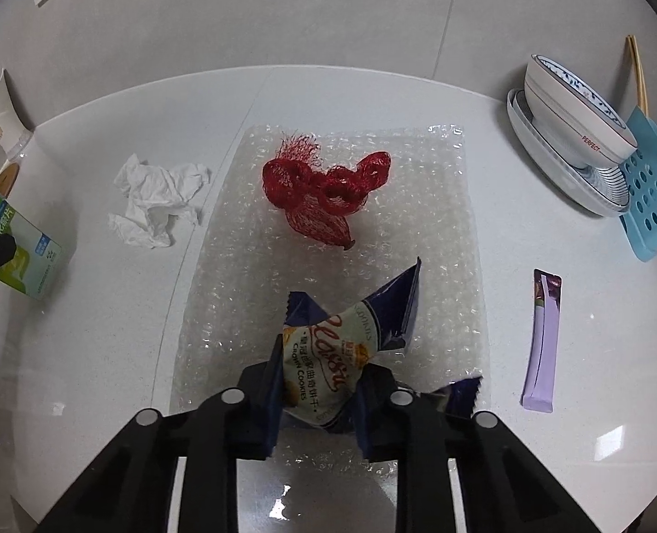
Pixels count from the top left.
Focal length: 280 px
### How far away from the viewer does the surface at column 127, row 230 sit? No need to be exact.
16 cm.

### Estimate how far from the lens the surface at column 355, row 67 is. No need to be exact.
28 cm.

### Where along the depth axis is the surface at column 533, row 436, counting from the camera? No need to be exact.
12 cm.

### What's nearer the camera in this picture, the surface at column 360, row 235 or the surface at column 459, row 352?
The surface at column 459, row 352.

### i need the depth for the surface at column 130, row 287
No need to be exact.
16 cm.

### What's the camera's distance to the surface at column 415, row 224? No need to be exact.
18 cm.

